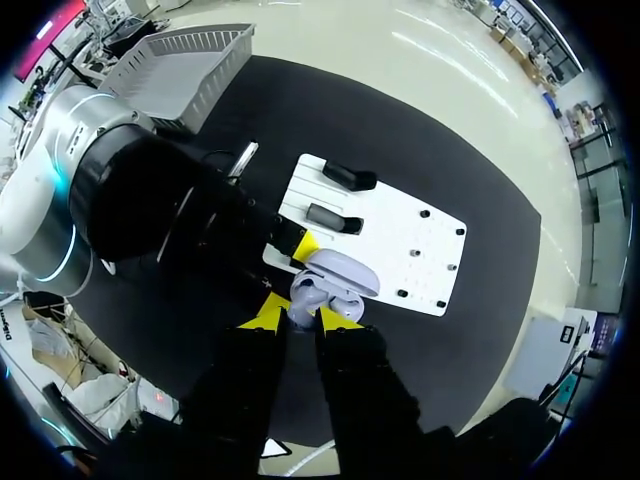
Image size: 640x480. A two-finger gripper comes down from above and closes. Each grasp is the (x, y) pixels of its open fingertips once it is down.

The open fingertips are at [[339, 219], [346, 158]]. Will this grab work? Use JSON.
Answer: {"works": false, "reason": "blocked"}

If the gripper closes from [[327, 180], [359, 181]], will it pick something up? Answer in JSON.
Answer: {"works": false, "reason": "too_narrow"}

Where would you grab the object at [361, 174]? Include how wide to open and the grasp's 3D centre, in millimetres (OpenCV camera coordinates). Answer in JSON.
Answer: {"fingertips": [[340, 197], [349, 166]], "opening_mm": 46, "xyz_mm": [49, -69, 273]}

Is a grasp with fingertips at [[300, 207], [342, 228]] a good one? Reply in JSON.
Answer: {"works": false, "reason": "finger_hits_object"}

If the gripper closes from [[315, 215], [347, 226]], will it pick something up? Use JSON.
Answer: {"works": false, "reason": "too_narrow"}

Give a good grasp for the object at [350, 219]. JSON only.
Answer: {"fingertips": [[326, 237], [337, 206]]}

